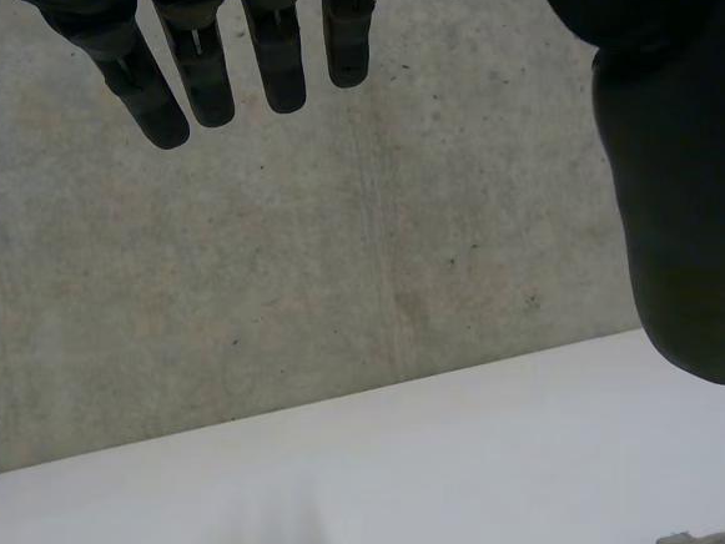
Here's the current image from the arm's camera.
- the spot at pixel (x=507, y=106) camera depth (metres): 0.69
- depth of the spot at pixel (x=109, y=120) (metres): 0.59
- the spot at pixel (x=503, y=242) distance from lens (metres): 0.70
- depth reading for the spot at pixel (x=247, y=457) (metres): 0.51
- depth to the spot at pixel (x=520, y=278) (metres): 0.70
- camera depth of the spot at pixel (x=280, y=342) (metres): 0.64
